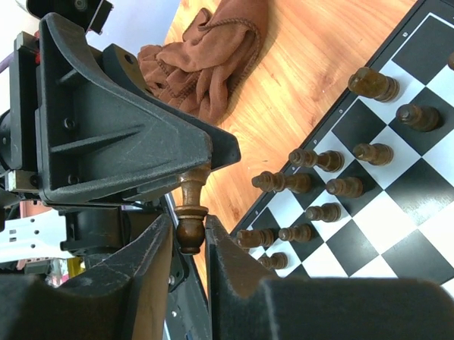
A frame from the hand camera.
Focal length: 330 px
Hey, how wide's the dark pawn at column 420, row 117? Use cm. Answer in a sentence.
I'd estimate 1.5 cm.
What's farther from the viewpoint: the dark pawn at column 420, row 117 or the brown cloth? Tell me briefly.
The brown cloth, I'd say.
